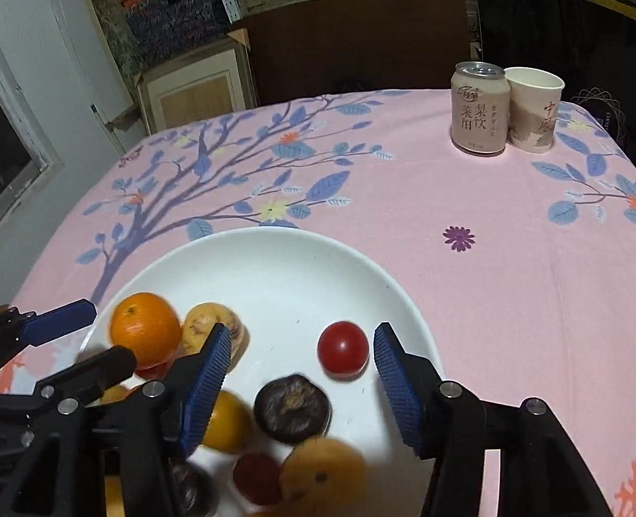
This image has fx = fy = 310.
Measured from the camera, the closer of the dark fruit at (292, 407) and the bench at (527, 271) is the dark fruit.
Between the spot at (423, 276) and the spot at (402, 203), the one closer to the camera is the spot at (423, 276).
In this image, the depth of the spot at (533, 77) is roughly 235 millimeters.
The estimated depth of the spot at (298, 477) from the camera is 111 millimeters.
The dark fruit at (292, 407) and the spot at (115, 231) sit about 338 millimeters from each other.
